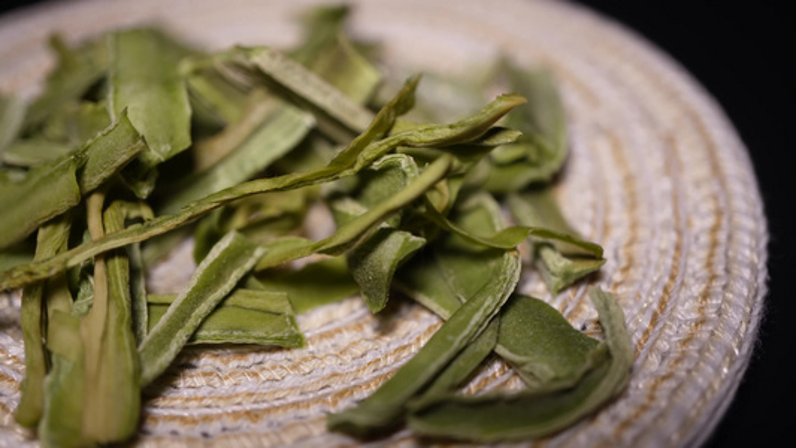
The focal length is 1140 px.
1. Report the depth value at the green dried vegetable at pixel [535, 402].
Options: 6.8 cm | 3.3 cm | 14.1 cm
14.1 cm
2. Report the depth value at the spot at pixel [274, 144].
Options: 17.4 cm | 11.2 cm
17.4 cm
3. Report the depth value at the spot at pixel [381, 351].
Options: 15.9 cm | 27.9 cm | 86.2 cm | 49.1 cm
15.9 cm
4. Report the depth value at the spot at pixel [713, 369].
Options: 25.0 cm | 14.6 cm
14.6 cm
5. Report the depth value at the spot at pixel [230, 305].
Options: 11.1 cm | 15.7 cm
15.7 cm
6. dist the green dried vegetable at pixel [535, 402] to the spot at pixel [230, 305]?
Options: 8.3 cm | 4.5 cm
4.5 cm
